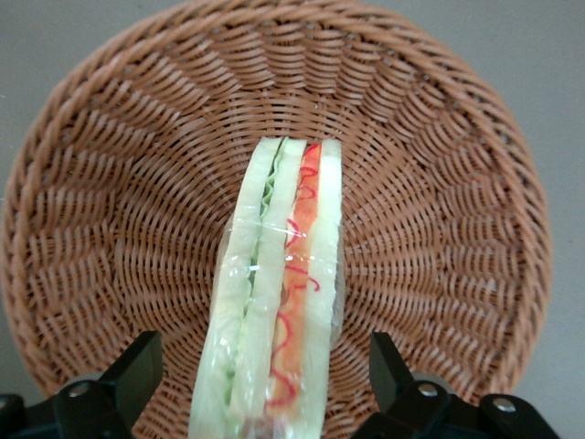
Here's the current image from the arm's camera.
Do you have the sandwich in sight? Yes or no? Yes.
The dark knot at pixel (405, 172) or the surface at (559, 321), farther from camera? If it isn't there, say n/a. n/a
